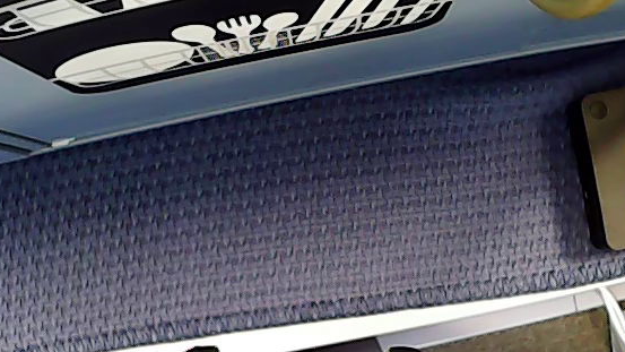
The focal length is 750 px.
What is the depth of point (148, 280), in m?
0.29
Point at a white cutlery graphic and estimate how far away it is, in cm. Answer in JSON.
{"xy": [237, 27], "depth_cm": 19.8}
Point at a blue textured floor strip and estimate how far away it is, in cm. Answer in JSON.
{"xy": [272, 214], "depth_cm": 28.8}
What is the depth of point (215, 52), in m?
0.21
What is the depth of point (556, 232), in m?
0.29
